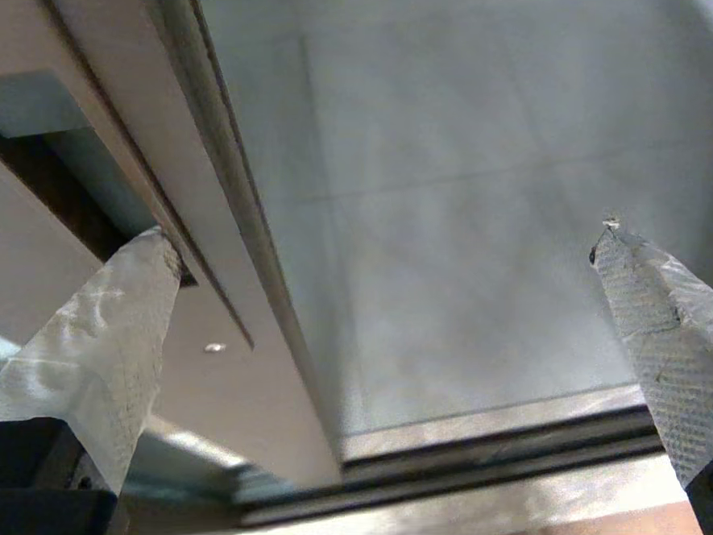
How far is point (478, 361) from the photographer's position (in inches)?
47.95

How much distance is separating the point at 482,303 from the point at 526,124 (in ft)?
1.755

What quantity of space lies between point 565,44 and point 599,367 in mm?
940

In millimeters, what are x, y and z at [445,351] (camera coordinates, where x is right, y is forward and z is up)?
(202, 1229, -197)

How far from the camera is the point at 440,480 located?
109.7cm

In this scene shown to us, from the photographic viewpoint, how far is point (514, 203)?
136.6 cm

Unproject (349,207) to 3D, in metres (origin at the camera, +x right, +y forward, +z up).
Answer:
(-0.025, 1.371, 0.154)

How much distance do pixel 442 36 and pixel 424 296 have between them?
0.817 m

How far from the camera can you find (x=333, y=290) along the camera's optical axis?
1290mm

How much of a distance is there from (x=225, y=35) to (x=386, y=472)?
4.343 feet

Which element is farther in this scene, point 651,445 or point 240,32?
point 240,32

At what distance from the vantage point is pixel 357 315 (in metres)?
1.266

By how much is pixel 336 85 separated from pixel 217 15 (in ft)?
1.520

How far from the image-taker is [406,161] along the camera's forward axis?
4.653ft

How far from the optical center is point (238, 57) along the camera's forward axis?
5.152 ft

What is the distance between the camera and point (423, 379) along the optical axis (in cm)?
120.7

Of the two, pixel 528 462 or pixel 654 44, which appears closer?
pixel 528 462

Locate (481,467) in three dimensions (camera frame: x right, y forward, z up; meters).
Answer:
(0.257, 1.102, -0.419)

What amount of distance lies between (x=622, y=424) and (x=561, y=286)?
333 millimetres

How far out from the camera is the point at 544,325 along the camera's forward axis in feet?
4.088

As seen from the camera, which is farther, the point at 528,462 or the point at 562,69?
the point at 562,69
